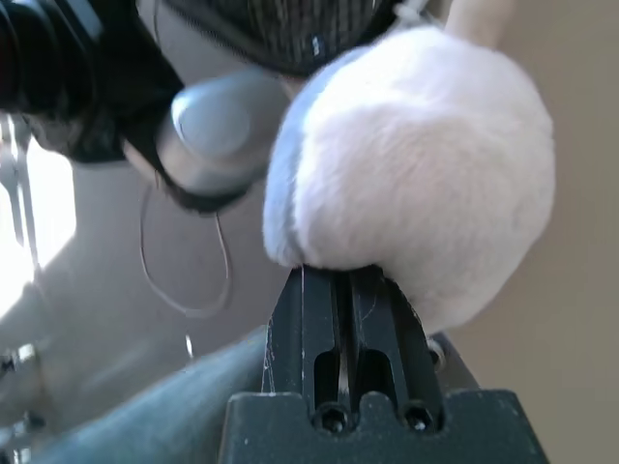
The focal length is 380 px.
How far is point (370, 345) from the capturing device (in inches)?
3.27

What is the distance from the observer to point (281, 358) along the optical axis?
0.080 metres

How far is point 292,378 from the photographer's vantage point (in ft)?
0.247

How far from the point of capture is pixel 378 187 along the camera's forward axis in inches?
3.74

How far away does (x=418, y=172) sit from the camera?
0.092m

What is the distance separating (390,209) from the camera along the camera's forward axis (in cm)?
9.6

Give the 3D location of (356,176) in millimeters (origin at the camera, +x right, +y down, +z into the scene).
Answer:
(13, -14, 96)

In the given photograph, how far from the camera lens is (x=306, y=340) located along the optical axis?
3.23 inches

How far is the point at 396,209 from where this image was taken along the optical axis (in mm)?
96

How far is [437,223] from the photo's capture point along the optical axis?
0.097m
